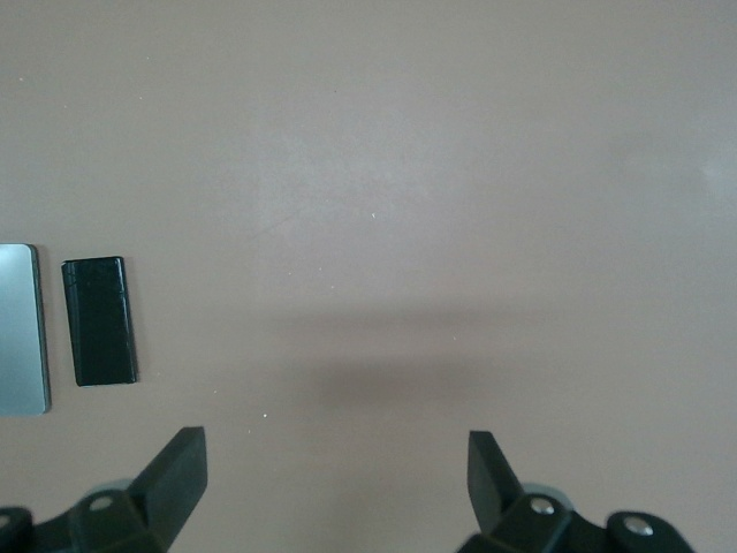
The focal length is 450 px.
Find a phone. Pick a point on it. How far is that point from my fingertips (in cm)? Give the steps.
Where the fingertips would meet: pixel (342, 440), depth ≈ 16.4 cm
Phone: pixel (96, 290), depth ≈ 53.6 cm
Forward = object depth − fingertip depth = 53.6 − 16.4 = 37.2 cm
Right of the fingertips ≈ -32.3 cm
Down from the fingertips ≈ -4.4 cm
Straight-line distance = √(forward² + right² + down²) = √(37.2² + (-32.3)² + (-4.4)²) = 49.5 cm
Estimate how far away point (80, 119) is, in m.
0.52
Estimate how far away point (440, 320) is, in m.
0.55
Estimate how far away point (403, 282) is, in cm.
54.6
